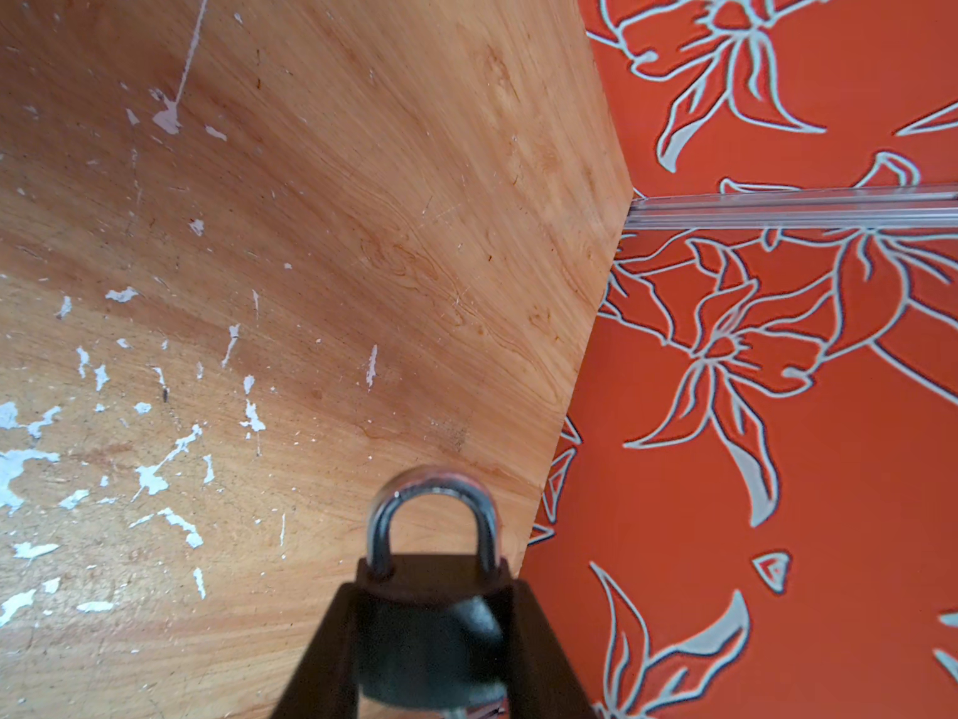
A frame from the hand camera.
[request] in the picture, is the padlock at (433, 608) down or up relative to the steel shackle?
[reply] Down.
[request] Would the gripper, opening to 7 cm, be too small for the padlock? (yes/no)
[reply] No.
